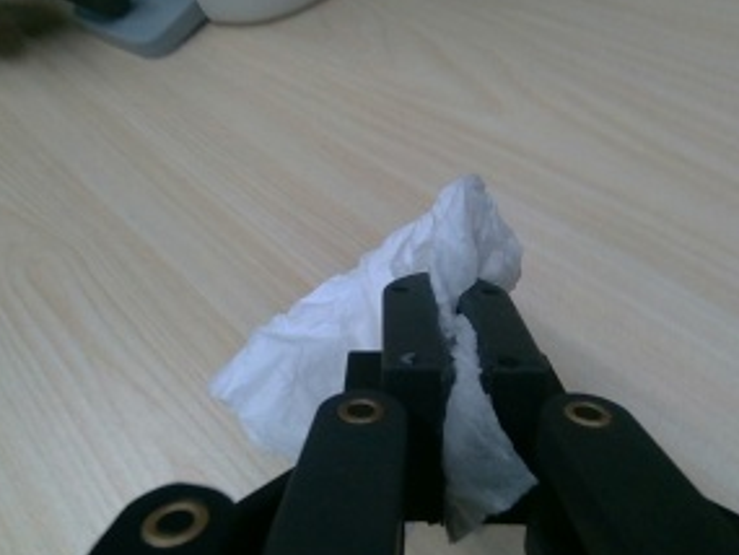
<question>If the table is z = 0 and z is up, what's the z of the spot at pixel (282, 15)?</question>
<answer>Roughly 0.0 cm</answer>
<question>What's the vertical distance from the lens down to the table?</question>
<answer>Roughly 15.8 cm</answer>
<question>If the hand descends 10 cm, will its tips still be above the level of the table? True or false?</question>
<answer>False</answer>
